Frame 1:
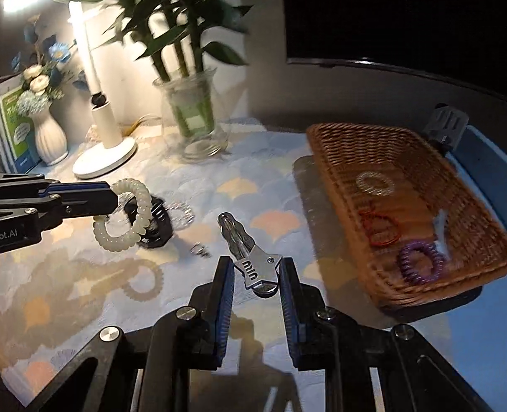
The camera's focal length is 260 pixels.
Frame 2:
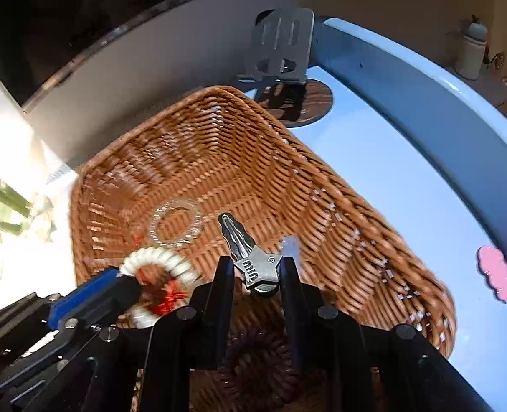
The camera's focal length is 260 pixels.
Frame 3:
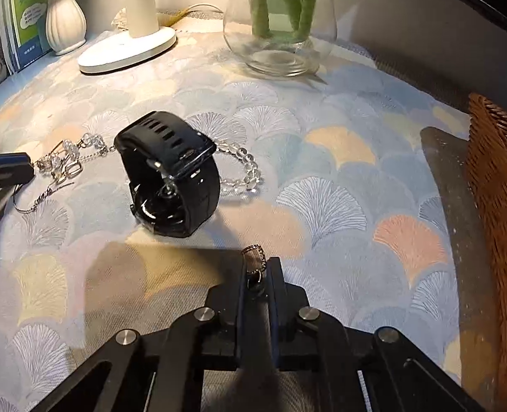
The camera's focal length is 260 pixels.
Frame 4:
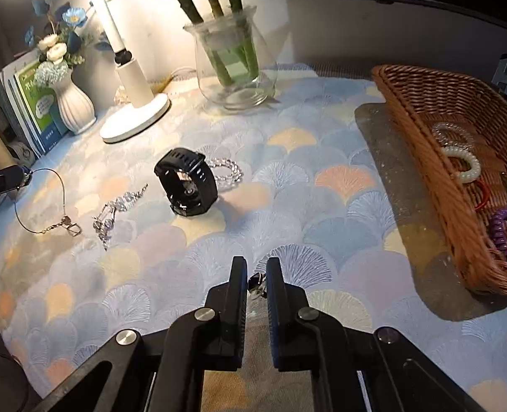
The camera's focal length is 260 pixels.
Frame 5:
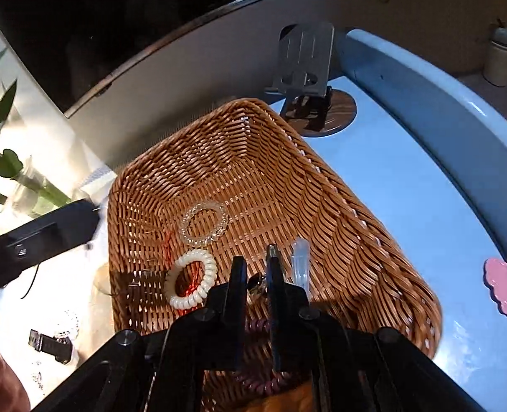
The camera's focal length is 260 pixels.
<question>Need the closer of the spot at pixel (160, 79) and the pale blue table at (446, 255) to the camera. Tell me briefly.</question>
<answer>I'd say the pale blue table at (446, 255).</answer>
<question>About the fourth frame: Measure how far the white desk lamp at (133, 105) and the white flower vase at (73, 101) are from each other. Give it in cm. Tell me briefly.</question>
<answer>roughly 21.1 cm</answer>
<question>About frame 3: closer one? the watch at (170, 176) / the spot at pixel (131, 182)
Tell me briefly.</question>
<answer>Closer: the watch at (170, 176)</answer>
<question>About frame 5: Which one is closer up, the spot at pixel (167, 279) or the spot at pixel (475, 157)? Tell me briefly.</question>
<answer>The spot at pixel (475, 157) is the nearer one.</answer>
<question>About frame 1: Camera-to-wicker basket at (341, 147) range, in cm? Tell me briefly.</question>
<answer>Maybe 37.3 cm.</answer>
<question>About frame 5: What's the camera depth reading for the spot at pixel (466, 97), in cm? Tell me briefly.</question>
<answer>13.2 cm from the camera.</answer>
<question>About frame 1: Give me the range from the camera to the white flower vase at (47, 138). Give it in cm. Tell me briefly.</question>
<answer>Its depth is about 51.2 cm.</answer>
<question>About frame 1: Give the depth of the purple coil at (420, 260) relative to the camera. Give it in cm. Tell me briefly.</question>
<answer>22.1 cm from the camera.</answer>
